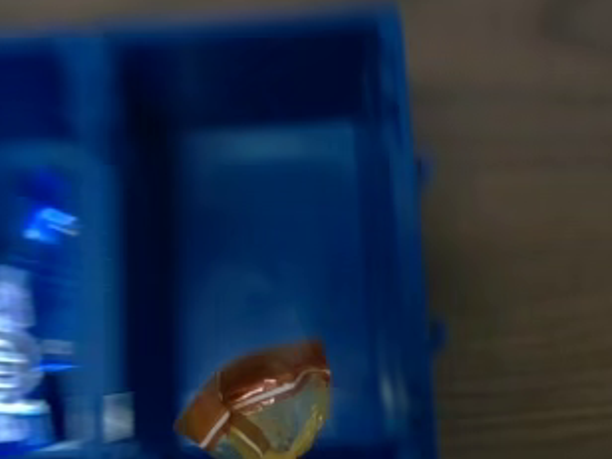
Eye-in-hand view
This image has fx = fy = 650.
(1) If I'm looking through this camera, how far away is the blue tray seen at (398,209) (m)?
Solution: 0.195 m
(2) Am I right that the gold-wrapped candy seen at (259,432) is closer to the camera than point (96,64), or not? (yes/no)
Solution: yes
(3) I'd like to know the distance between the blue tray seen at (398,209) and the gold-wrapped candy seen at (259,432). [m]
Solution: 0.122 m
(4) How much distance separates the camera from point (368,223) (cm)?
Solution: 26.5 cm
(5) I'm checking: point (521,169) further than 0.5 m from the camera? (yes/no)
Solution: no
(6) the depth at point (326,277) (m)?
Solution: 0.269 m
